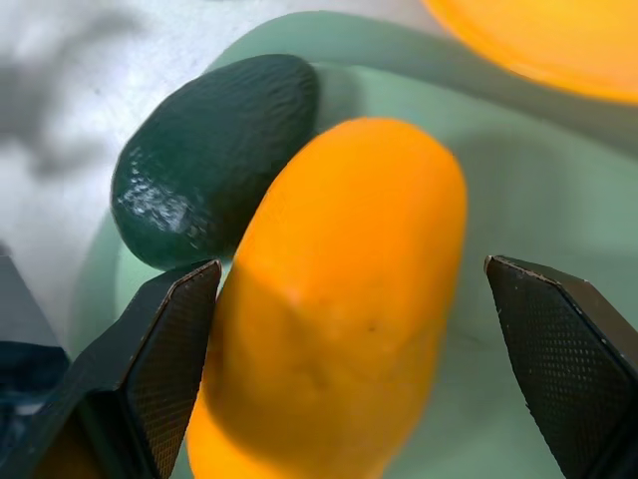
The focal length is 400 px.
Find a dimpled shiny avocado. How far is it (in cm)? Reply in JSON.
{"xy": [197, 167], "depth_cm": 11.3}
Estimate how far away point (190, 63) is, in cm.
19.2
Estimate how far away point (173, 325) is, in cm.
7.1
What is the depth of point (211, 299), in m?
0.091
